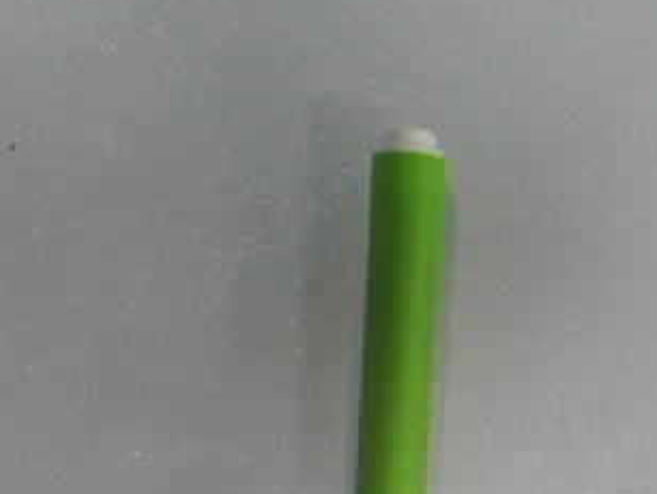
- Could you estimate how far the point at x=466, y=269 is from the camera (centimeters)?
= 23.3
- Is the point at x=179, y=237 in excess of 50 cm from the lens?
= No
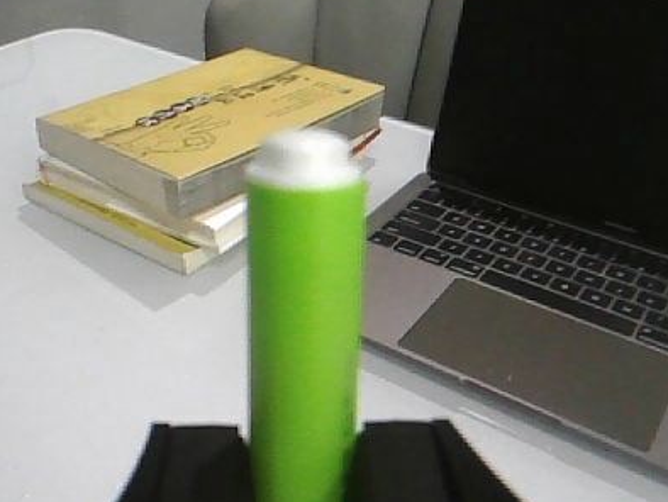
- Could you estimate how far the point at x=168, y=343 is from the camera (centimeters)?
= 47.1
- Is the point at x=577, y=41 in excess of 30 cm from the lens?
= Yes
